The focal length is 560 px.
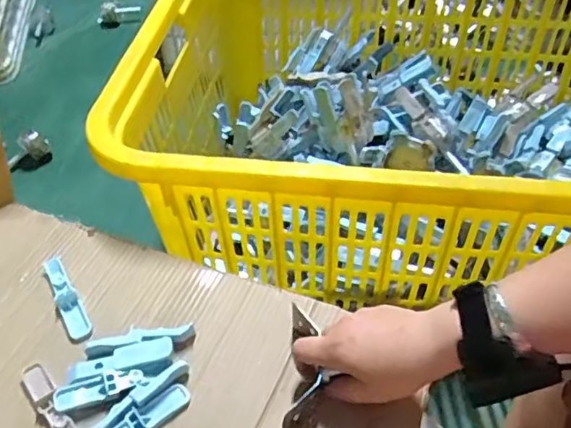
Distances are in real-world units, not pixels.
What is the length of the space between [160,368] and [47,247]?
0.674ft

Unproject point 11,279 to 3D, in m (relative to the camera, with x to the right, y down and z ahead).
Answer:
(-0.285, 0.068, 0.582)

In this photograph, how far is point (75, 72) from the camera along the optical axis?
63.15 inches

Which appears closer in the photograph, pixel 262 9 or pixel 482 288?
pixel 482 288

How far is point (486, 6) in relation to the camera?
5.075 ft

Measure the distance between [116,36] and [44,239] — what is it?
1.223 metres

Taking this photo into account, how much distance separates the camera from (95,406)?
0.477 meters

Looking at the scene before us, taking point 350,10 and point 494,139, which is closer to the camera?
point 494,139

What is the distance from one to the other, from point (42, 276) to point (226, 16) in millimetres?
716

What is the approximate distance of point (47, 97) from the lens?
1532 mm

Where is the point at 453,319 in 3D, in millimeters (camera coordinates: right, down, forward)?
(119, 75, 395)

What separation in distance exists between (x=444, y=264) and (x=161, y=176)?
1.143 ft

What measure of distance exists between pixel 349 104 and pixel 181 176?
32.7 centimetres

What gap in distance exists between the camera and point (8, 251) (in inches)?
23.78

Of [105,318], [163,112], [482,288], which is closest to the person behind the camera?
[482,288]

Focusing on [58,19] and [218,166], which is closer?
[218,166]

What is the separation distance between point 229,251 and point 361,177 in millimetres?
230

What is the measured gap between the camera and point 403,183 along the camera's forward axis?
0.540 meters

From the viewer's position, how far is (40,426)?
475 mm

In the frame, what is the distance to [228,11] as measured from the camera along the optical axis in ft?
3.620

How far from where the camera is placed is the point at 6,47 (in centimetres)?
145.8

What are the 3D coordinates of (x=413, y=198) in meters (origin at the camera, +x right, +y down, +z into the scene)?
(0.125, -0.015, 0.545)

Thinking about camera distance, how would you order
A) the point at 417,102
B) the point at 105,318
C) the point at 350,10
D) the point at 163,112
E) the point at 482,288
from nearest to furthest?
the point at 482,288
the point at 105,318
the point at 163,112
the point at 417,102
the point at 350,10
